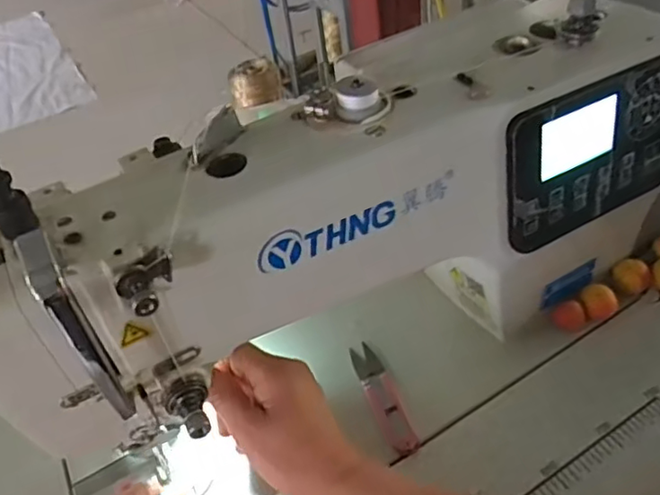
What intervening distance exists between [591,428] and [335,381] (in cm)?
19.2

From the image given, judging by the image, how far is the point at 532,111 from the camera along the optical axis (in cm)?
33.6

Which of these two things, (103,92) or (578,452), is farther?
(103,92)

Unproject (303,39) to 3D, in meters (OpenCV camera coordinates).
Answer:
(-0.103, -0.840, 2.357)

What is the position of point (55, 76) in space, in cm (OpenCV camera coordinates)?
(-112.1, -69.9, 242.3)

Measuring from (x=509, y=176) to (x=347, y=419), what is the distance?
0.736ft

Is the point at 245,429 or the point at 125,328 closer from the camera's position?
the point at 125,328

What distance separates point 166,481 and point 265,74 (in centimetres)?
161.7

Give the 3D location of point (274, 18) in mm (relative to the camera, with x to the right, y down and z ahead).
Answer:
(-178, -740, 1889)

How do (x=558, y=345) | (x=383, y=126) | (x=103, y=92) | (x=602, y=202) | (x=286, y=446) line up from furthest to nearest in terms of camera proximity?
(x=103, y=92), (x=558, y=345), (x=602, y=202), (x=286, y=446), (x=383, y=126)

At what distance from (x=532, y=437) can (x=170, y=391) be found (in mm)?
252

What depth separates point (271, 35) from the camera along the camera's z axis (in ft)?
6.409

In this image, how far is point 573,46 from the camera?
360 mm

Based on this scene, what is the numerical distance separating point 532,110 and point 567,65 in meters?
0.047

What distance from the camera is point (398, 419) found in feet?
1.434

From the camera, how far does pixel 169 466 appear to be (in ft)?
1.439

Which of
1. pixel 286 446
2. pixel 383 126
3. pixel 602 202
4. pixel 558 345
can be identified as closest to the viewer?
pixel 383 126

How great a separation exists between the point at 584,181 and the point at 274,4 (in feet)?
5.465

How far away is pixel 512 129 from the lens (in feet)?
1.107

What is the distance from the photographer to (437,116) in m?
0.330

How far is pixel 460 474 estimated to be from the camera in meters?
0.406

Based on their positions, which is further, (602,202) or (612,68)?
(602,202)

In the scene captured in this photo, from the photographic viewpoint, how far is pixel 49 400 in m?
0.301
